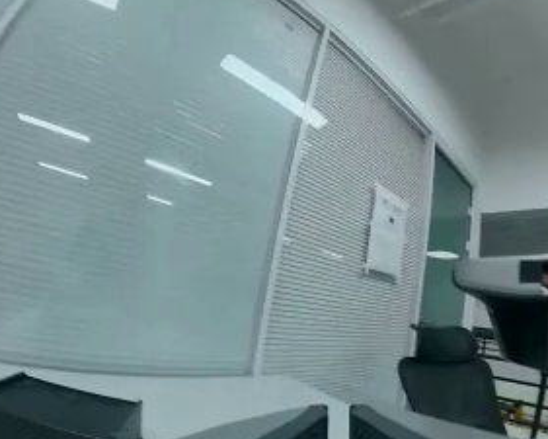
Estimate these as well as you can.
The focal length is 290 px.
Estimate the camera's range to the surface at (104, 305).
(A) 37cm (B) 117cm (C) 79cm (D) 54cm
(C)
How far does the camera sit from the surface at (318, 67)?
(A) 70cm (B) 138cm
(B)
dist the surface at (424, 342) to the surface at (519, 41)?
(A) 279cm (B) 174cm
(A)
From the viewpoint of this shot, is the surface at (424, 342) under 73cm away?
(A) No (B) Yes
(A)
Check which of the surface at (275, 176) and the surface at (519, 41) is farther from the camera.
(A) the surface at (275, 176) (B) the surface at (519, 41)
(B)
Depth to the surface at (328, 237), please.
(A) 66cm (B) 131cm (C) 260cm
(B)
